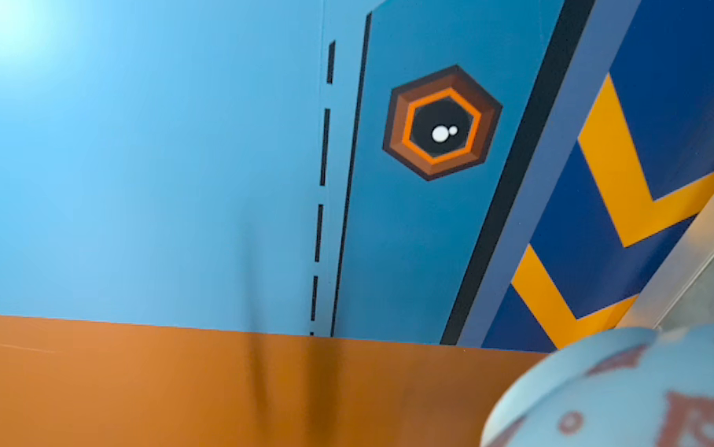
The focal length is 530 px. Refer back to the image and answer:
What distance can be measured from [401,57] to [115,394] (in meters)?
0.272

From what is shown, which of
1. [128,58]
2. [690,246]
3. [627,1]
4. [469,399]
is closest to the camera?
[627,1]

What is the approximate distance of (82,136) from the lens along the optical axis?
0.731ft

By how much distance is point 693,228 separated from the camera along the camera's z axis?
23.1cm

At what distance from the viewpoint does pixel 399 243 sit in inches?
10.05

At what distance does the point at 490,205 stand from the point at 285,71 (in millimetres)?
102

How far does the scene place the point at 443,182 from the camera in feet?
0.761

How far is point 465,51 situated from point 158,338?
21.9 centimetres

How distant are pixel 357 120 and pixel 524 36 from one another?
6.7 centimetres

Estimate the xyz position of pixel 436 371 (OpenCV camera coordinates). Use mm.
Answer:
(51, 89, 326)

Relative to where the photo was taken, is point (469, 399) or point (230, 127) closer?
point (230, 127)

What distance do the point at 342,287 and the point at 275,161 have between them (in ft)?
0.252

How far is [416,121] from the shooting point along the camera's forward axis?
213mm

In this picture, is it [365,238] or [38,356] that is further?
[38,356]

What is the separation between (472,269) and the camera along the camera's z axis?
0.872 feet

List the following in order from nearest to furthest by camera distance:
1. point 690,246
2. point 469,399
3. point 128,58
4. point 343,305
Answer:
1. point 128,58
2. point 690,246
3. point 343,305
4. point 469,399

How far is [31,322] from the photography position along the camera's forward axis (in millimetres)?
296

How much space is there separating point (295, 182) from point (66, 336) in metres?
0.168

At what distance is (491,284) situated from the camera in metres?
0.272

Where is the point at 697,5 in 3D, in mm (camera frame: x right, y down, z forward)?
(117, -69, 181)

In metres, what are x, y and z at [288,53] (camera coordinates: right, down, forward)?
(-0.023, -0.054, 0.199)

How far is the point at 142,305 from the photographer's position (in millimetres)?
287

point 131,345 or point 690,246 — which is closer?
point 690,246
